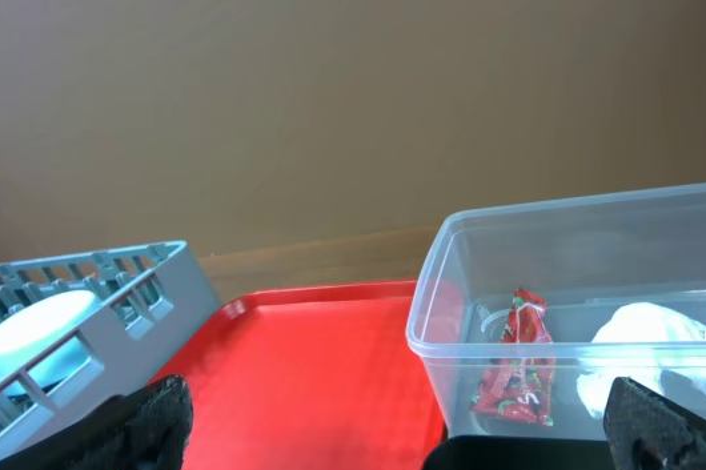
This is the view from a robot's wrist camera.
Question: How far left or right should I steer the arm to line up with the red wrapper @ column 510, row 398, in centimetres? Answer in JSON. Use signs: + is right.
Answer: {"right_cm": 6.4}

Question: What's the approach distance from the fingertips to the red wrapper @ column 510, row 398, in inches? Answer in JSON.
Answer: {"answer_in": 4.5}

